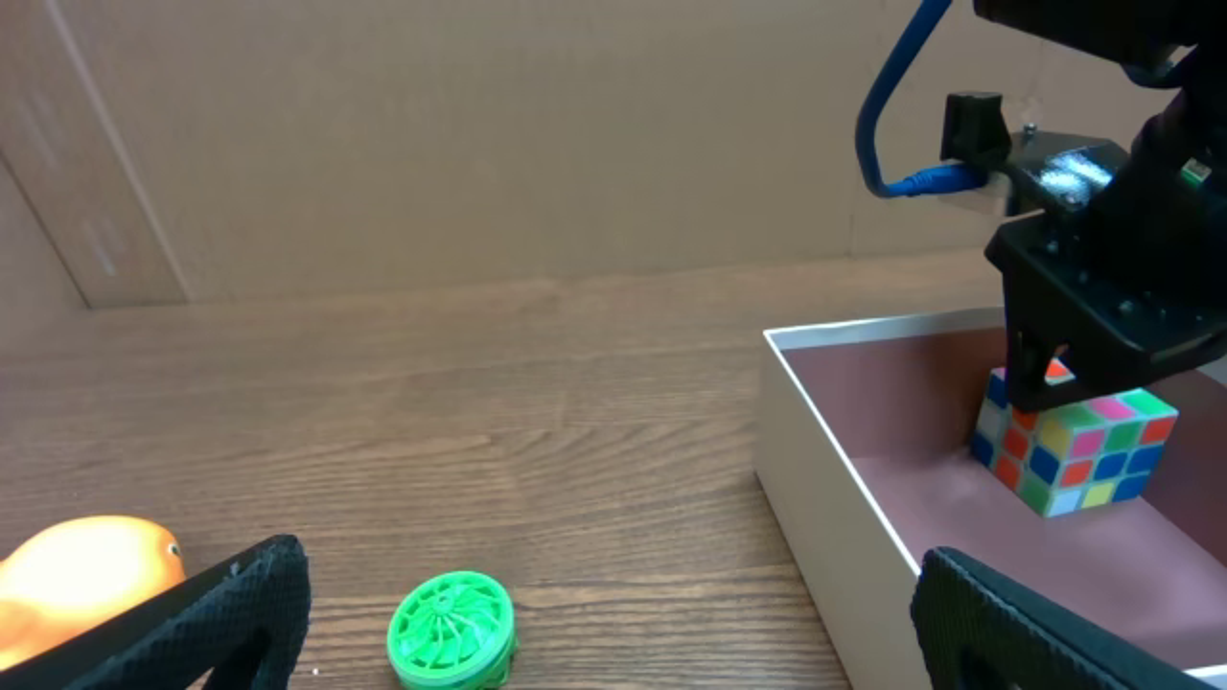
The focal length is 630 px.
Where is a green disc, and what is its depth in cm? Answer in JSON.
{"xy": [453, 621], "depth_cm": 25.0}
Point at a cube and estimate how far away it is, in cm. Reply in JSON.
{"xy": [1070, 453], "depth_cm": 29.1}
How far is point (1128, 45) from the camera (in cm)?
18.9
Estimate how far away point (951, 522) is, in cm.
31.1
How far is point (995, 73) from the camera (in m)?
0.528
